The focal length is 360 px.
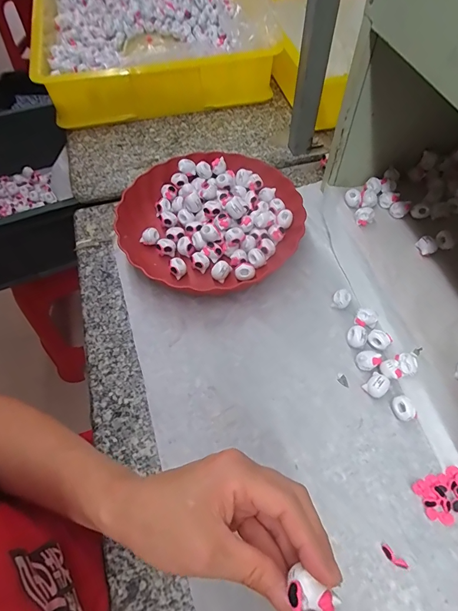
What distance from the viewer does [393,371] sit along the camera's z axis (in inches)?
15.15

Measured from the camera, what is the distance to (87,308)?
458mm

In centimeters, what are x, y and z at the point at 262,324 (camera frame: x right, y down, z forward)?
(4.1, 2.3, 43.8)

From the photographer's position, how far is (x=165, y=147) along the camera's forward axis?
0.62m

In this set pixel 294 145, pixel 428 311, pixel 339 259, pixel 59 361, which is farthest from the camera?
pixel 59 361

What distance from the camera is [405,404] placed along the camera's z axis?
37.1 centimetres

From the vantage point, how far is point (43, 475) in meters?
0.26

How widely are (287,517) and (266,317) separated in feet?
0.88

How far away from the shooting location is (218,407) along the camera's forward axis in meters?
0.39

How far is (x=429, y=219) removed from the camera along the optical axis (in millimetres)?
505

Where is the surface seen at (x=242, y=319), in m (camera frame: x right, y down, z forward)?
(0.017, 0.017, 0.444)

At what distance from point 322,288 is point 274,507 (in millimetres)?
311

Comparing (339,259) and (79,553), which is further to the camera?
(339,259)

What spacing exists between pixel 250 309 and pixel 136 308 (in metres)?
0.14

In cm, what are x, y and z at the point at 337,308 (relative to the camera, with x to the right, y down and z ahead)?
(13.5, 0.4, 44.5)

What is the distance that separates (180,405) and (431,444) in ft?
0.87

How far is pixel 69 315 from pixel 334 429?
77.5 cm

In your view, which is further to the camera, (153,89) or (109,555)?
(153,89)

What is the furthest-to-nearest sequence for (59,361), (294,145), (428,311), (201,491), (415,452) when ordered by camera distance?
(59,361) > (294,145) > (428,311) > (415,452) > (201,491)

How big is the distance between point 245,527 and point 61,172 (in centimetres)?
88.3

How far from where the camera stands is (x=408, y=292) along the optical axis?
445mm

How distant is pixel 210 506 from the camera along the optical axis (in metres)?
0.20

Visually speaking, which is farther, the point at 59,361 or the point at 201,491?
the point at 59,361
